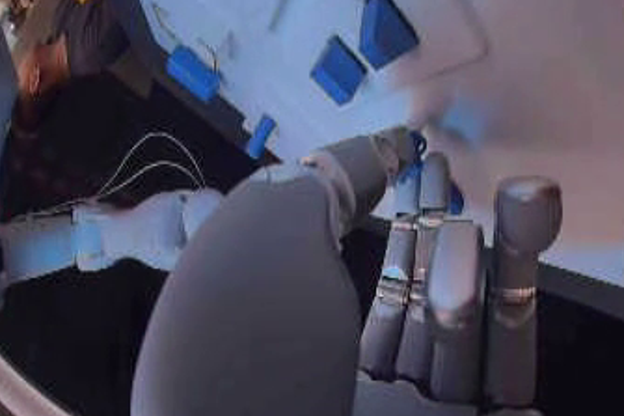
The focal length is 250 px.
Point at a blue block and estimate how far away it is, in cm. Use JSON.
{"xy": [386, 34], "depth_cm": 7.9}
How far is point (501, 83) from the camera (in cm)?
8.4
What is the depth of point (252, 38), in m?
0.154
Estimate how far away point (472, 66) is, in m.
0.087
